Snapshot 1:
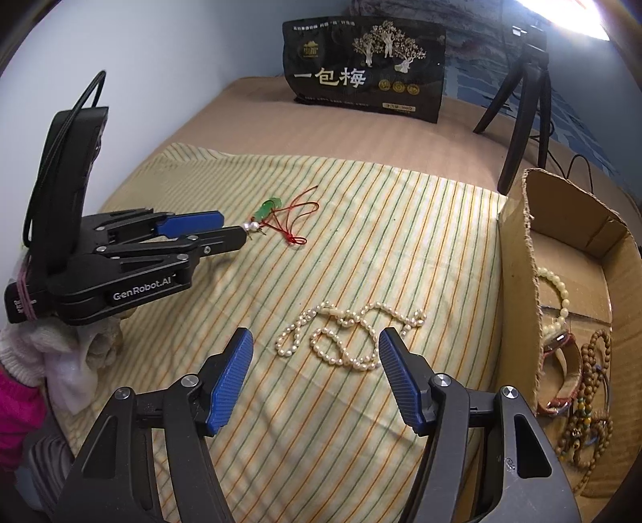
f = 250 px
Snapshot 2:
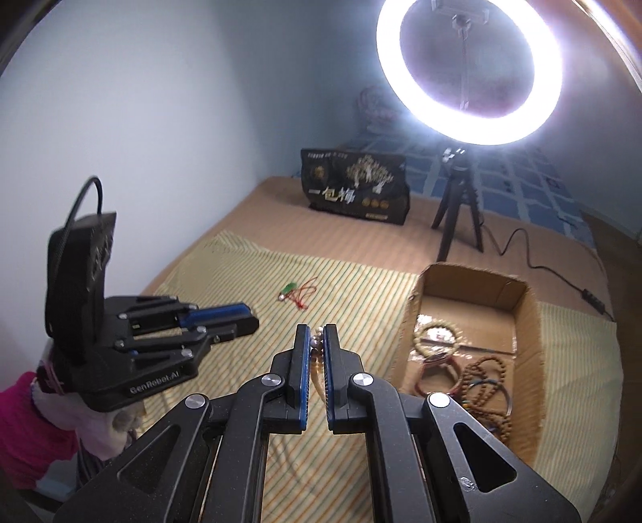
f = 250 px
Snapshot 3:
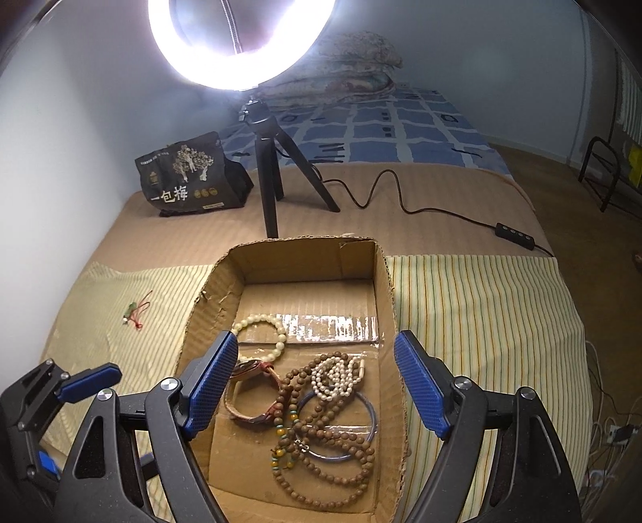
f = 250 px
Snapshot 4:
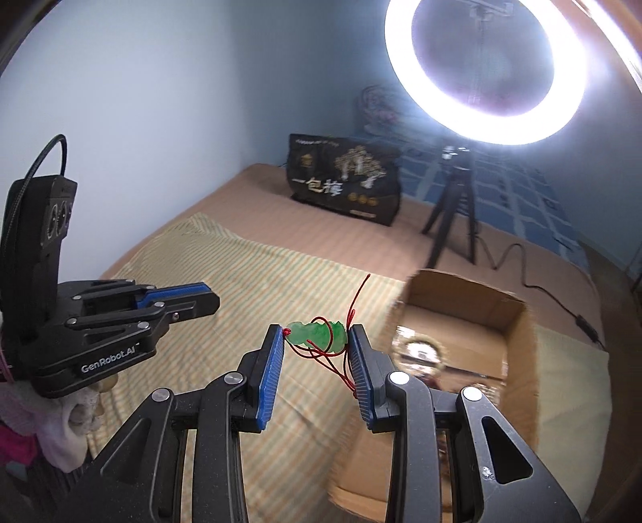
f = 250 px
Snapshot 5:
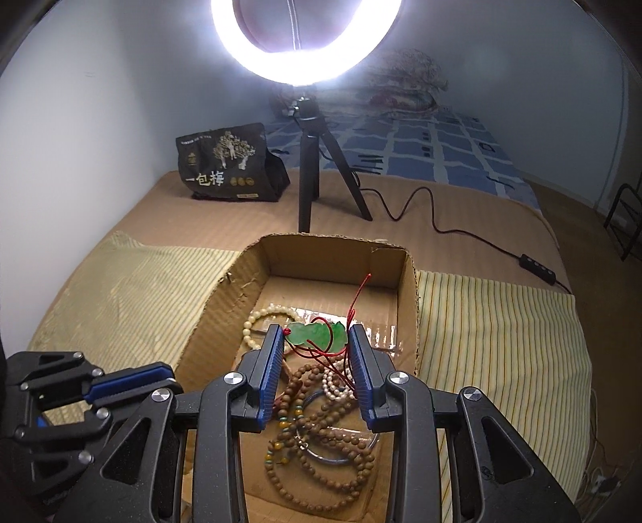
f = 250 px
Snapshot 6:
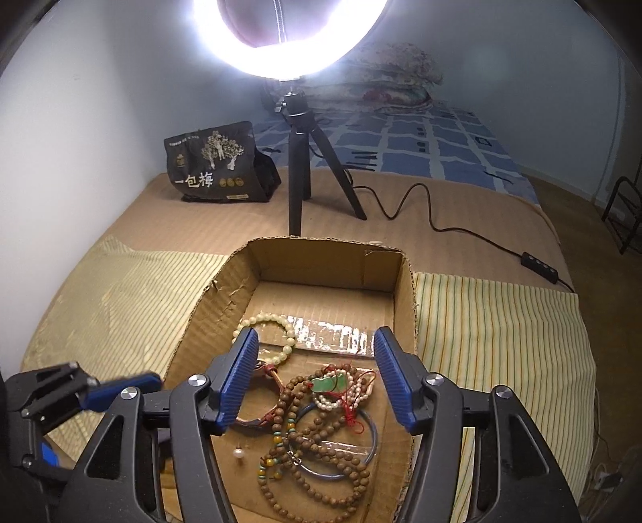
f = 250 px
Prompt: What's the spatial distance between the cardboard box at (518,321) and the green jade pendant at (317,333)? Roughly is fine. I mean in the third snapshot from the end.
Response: Looks like 27cm.

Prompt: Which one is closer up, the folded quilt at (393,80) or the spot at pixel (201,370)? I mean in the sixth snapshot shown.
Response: The spot at pixel (201,370) is in front.

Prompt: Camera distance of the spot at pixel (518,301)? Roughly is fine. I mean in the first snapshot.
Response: Around 11cm.

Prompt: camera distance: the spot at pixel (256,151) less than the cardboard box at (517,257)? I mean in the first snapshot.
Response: no

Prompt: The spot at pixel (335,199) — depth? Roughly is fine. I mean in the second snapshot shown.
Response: Roughly 52cm.

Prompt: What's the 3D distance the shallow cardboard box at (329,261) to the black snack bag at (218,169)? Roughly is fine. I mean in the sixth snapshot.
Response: approx 29cm

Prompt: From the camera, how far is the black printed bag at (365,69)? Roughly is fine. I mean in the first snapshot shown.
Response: Roughly 25cm.

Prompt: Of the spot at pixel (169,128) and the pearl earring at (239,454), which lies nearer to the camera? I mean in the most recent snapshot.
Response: The pearl earring at (239,454) is in front.

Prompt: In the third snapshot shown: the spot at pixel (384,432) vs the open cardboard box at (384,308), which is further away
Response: The open cardboard box at (384,308) is farther.

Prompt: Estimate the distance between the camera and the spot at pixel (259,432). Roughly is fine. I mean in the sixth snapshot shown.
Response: 17cm from the camera.

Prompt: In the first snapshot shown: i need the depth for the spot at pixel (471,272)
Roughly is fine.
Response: Estimated at 16cm.

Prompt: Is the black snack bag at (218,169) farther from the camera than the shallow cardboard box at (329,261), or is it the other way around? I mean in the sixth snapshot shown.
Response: I think the black snack bag.

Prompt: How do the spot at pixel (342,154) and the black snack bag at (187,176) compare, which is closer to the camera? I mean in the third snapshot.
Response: Pretty sure it's the black snack bag at (187,176).

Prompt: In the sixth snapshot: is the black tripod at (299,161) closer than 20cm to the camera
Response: no

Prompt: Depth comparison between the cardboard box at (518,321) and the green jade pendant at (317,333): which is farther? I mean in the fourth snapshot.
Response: The cardboard box, I'd say.

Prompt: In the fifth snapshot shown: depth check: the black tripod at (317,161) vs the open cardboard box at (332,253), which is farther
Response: The black tripod is the farther one.

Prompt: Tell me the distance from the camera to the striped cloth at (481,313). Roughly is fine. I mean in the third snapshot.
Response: It's about 21cm away.

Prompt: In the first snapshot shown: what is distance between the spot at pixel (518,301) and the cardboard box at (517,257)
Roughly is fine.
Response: Around 3cm.

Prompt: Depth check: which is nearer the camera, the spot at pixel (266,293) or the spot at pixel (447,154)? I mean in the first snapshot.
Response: Pretty sure it's the spot at pixel (266,293).

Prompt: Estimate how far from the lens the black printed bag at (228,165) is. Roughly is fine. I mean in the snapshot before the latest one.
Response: Maybe 41cm.

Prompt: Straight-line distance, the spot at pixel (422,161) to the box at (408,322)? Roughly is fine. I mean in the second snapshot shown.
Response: Roughly 68cm in a straight line.

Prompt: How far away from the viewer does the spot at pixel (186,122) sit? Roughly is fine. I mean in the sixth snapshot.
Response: Its depth is about 62cm.

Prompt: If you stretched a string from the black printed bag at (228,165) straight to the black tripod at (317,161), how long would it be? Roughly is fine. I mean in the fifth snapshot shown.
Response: That's roughly 20cm.

